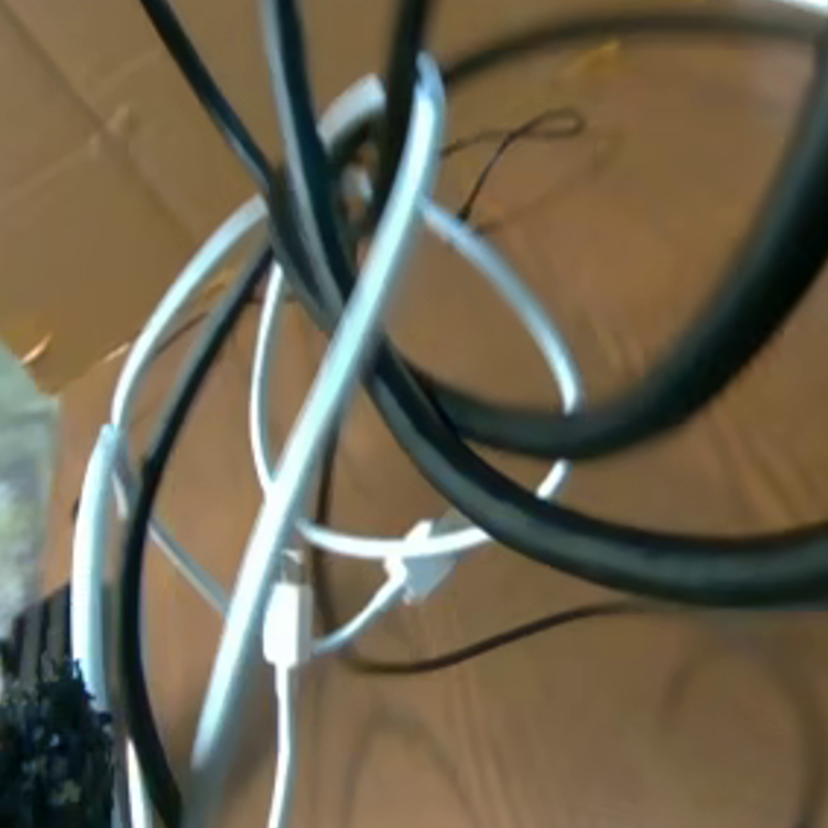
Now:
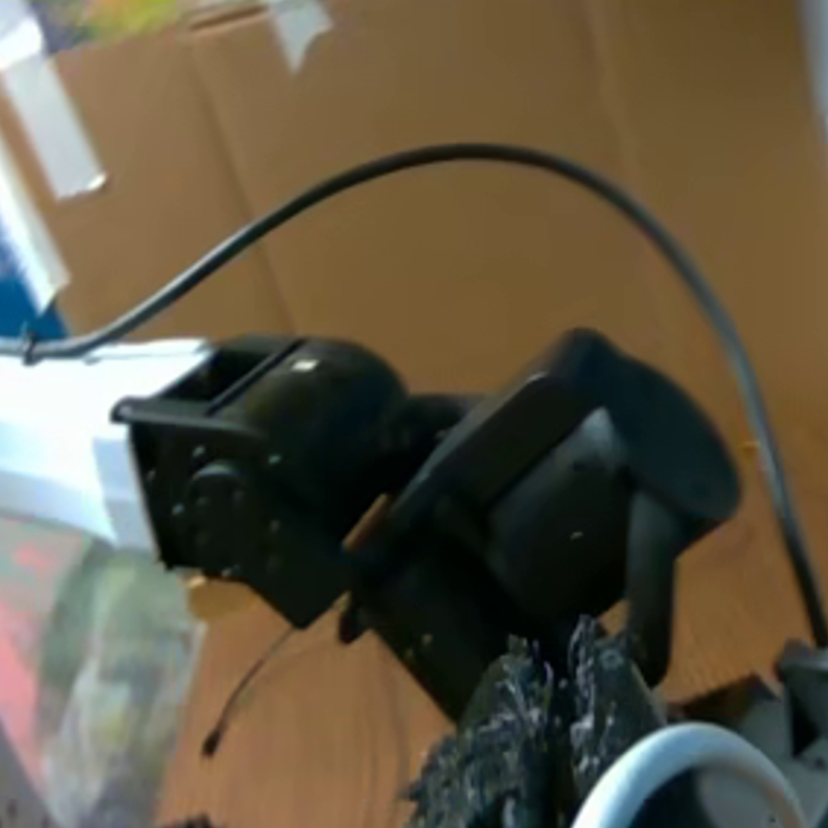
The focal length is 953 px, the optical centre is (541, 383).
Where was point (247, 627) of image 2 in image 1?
[95, 388]
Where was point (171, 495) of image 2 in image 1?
moved
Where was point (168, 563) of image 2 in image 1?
moved
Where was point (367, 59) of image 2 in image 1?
out of view
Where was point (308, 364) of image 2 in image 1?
moved
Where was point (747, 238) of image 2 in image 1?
out of view
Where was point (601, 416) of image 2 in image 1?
moved
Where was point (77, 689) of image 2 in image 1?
out of view
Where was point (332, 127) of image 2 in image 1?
out of view
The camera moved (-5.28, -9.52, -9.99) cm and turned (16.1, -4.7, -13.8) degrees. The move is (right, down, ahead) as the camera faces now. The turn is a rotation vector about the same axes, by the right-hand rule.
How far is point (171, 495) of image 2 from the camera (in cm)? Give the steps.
Match in image 1: it moved, so can't triangulate
Estimated depth ≈ 27.6 cm
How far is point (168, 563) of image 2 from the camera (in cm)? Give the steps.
Match in image 1: it moved, so can't triangulate
Estimated depth ≈ 28.5 cm
